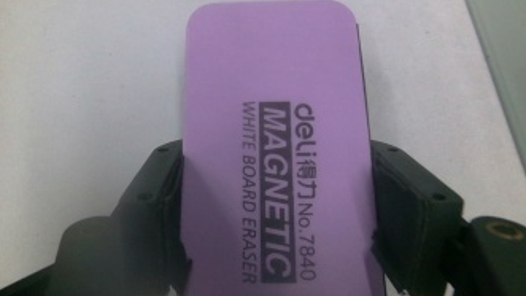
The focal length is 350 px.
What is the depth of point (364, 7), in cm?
13.5
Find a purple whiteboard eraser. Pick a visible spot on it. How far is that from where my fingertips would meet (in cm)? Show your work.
Where the fingertips would meet: at (269, 164), depth ~ 11.2 cm
Purple whiteboard eraser: at (286, 277), depth ~ 7.3 cm
Ahead = object depth - fingertip depth = 7.3 - 11.2 = -3.9 cm
Right of the fingertips ~ 0.0 cm
Down from the fingertips ~ 2.1 cm
Straight-line distance = sqrt(ahead**2 + right**2 + down**2) = sqrt((-3.9)**2 + 0.0**2 + 2.1**2) = 4.4 cm
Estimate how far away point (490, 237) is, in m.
0.06
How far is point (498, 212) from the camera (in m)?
0.11
